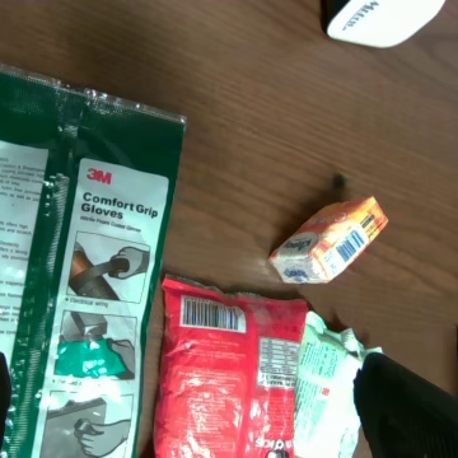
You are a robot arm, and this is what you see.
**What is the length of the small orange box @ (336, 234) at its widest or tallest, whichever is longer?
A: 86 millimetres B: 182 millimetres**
A

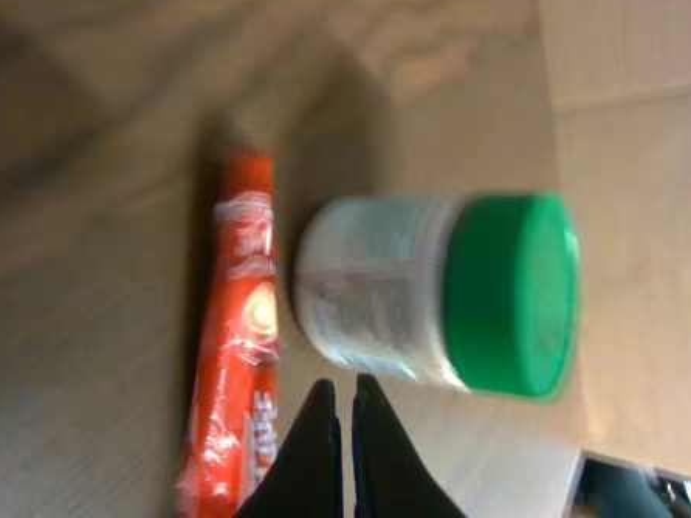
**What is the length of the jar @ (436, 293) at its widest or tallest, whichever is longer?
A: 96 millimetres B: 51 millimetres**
A

